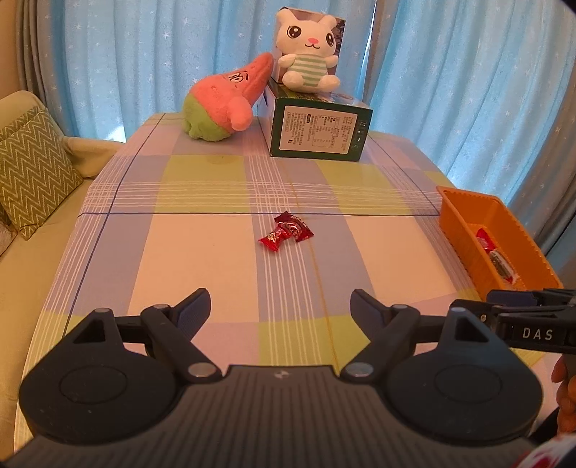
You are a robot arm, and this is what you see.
Please report the distance between the lens and the white plush rabbit near x=310, y=54.
[A] 43.5cm
[B] 21.9cm
=> A
For the log: distance between the green box near x=319, y=131 and the white plush rabbit near x=310, y=54?
[A] 30.9cm
[B] 16.0cm
=> B
Say how much deeper the green box near x=319, y=131 sits than the surface at x=144, y=242.
[A] 5.2cm
[B] 2.8cm
[C] 9.8cm
[D] 18.5cm
=> D
Could you tell me how far apart the surface at x=251, y=90 and the surface at x=378, y=148 really are?
[A] 36.0cm
[B] 77.7cm
[C] 16.7cm
[D] 167.5cm
=> A
What depth does the camera see the surface at x=161, y=160 at?
[A] 47.4cm
[B] 87.8cm
[C] 162.8cm
[D] 25.6cm
=> A
At what distance from the camera does the surface at x=377, y=294 appear?
[A] 16.6cm
[B] 32.0cm
=> B
